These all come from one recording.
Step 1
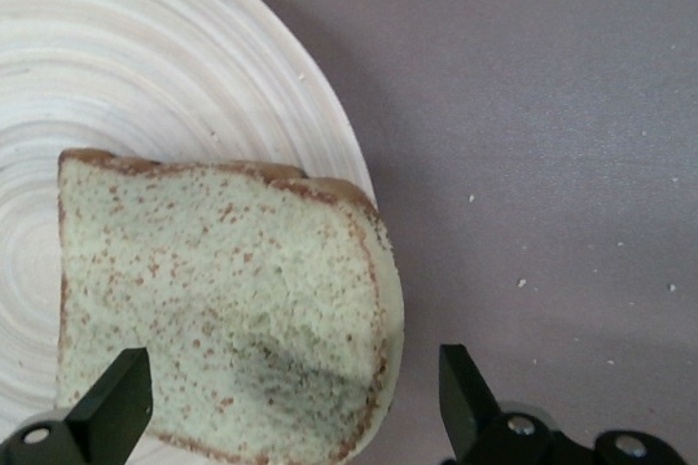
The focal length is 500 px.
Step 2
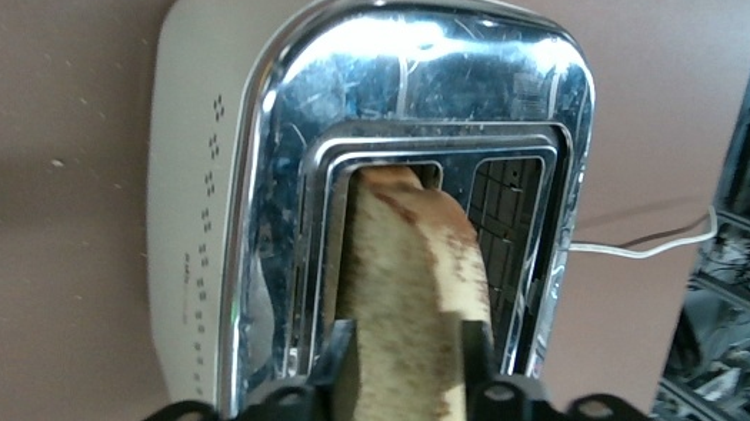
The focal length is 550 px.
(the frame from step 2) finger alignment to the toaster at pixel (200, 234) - left: 7.6 cm, then up: 2.6 cm
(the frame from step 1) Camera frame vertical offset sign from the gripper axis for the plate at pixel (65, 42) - up
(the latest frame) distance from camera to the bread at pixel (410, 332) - 17.6 cm
